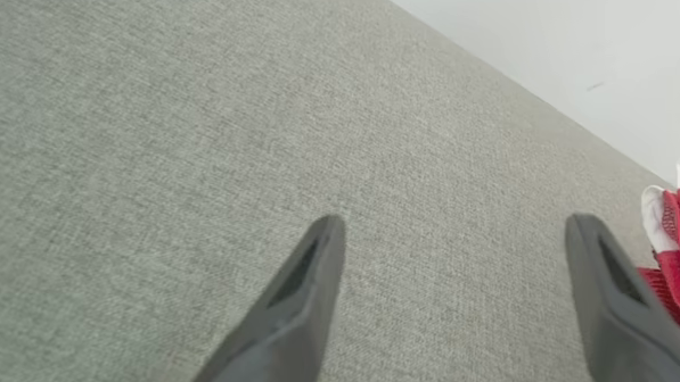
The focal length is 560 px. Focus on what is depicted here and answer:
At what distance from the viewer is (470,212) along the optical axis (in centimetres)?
23.9

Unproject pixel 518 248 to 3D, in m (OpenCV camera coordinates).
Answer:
(0.078, 0.026, 0.239)

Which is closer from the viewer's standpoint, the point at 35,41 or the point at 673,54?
the point at 35,41

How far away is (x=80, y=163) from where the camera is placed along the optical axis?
0.17 metres

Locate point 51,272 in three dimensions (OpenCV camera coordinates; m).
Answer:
(-0.069, 0.020, 0.147)

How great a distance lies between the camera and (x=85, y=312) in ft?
0.48

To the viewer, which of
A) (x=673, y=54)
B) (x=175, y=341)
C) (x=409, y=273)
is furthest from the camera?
(x=673, y=54)

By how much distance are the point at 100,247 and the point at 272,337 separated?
94 mm

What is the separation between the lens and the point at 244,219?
181 mm

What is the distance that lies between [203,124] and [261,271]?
0.06 meters

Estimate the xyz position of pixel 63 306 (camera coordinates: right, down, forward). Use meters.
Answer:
(-0.065, 0.027, 0.144)

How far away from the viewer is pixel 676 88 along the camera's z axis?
1.875 ft

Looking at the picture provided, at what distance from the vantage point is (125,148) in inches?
7.04

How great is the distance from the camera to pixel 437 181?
0.24 metres

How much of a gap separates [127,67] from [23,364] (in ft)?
0.34

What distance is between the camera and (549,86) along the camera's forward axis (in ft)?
1.96

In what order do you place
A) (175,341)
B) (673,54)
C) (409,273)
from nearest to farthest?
(175,341) → (409,273) → (673,54)

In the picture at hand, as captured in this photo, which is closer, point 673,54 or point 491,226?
point 491,226

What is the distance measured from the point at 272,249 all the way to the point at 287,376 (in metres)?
0.10

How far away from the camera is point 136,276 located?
0.509ft

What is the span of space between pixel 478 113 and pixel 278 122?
0.454 feet

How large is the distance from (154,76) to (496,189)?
154 mm
